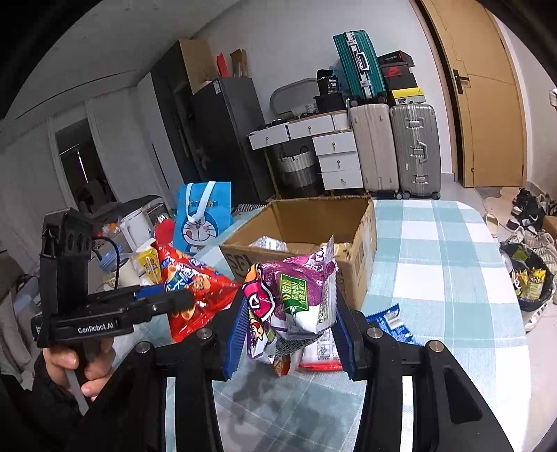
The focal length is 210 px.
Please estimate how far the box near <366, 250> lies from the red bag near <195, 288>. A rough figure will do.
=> 198 mm
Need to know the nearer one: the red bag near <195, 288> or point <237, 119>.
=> The red bag near <195, 288>
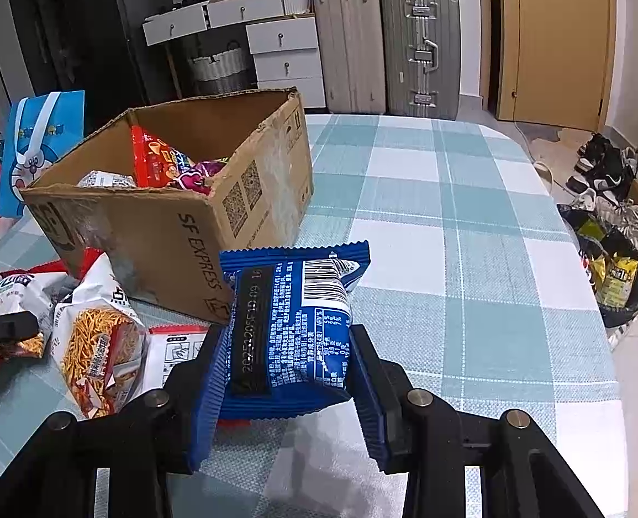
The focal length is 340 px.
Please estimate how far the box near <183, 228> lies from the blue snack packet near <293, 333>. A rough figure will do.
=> 81 mm
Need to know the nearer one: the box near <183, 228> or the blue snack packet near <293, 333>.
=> The blue snack packet
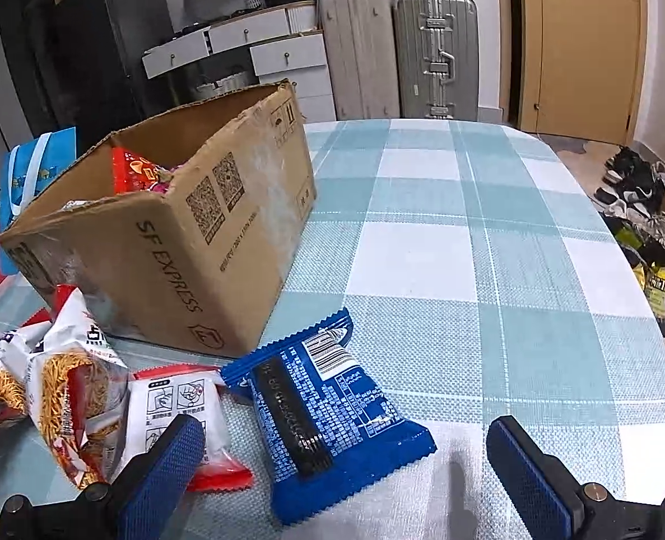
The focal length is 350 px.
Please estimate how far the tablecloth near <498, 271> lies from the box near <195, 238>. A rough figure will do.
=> 166 mm
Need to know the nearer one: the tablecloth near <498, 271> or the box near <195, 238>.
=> The box
